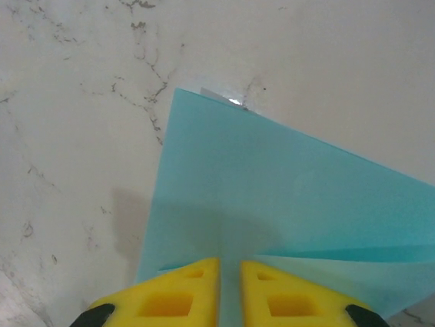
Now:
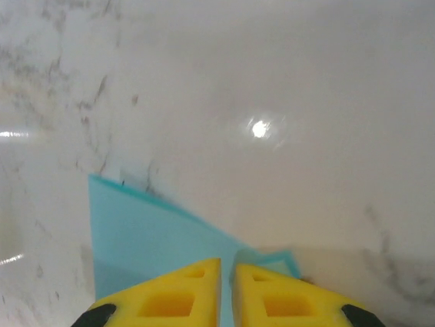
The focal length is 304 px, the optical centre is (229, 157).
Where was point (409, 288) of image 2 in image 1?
out of view
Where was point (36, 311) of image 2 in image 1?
[17, 280]
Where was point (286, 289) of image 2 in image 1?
moved
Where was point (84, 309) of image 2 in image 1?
[98, 277]
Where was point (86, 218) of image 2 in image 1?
[119, 162]
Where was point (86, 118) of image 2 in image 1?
[141, 23]
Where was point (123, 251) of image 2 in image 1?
[178, 204]
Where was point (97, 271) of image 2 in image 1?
[127, 230]
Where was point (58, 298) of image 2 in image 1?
[54, 264]
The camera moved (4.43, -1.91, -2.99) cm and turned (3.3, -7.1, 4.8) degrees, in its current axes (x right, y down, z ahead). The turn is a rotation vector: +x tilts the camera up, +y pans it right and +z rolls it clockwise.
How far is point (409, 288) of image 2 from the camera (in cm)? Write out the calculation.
Same point in image 1: out of view, so can't triangulate
Depth ~ 6.5 cm
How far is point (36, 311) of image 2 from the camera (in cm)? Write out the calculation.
Same point in image 1: (17, 280)
Lens distortion: small
Without the rotation = (17, 280) rotated by (-3.3, 7.1, -4.8) degrees = (75, 306)
Parallax in x = 75 - 36 = 39 px
Pixels from centre = 75 - 229 = -154 px
Depth = (focal length * move right - pixels from centre * move ahead) / parallax = (304 * 4.43 - (-154) * (-2.99)) / 39 = (1346.72 - 460.46) / 39 = 886.26 / 39 = 22.7 cm
